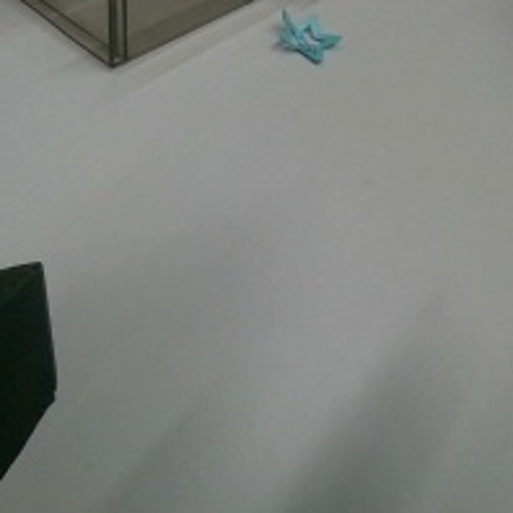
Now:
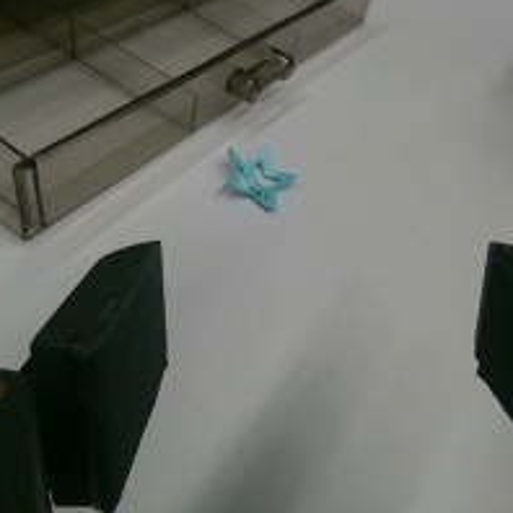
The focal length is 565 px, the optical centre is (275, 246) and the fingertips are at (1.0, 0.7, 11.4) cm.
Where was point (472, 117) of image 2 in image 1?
[504, 9]
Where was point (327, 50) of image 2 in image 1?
out of view
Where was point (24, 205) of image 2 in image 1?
[114, 33]
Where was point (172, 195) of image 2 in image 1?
[233, 46]
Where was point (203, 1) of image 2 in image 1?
out of view
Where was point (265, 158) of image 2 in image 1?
[313, 24]
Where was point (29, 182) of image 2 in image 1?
[120, 9]
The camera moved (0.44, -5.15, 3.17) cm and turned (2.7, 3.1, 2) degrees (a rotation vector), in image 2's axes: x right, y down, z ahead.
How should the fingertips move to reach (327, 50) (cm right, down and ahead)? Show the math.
In image 1: out of view, so can't triangulate
Depth ≈ 28.6 cm
Right of the camera = (x − centre x) × depth / focal length = (327 − 275) × 28.6 / 565 = 2.6 cm
Down from the camera = (y − centre y) × depth / focal length = (50 − 246) × 28.6 / 565 = -9.9 cm
From the fingertips = (right, down, depth) − fingertips = (2.6, -9.9, 28.6) − (1.0, 0.7, 11.4) = (1.6, -10.6, 17.2) cm
Between the fingers? no
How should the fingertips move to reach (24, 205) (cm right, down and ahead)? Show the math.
In image 1: (114, 33)
Lens distortion: small
Without the rotation = (114, 33) rotated by (-2.7, -3.1, -2) degrees = (76, 66)
Disparity in y = 66 − 205 = -139 px
Pixels from centre = 66 − 246 = -180 px
Depth = (focal length × move down − pixels from centre × move ahead) / disparity = (565 × (-5.15) − (-180) × 3.17) / (-139) = (-2909.75 − (-570.6)) / (-139) = -2339.15 / (-139) = 16.8 cm
Right of the camera = (x − centre x) × depth / focal length = (24 − 275) × 16.8 / 565 = -7.5 cm
Down from the camera = (y − centre y) × depth / focal length = (205 − 246) × 16.8 / 565 = -1.2 cm
From the fingertips = (right, down, depth) − fingertips = (-7.5, -1.2, 16.8) − (1.0, 0.7, 11.4) = (-8.5, -1.9, 5.4) cm
Between the fingers? no
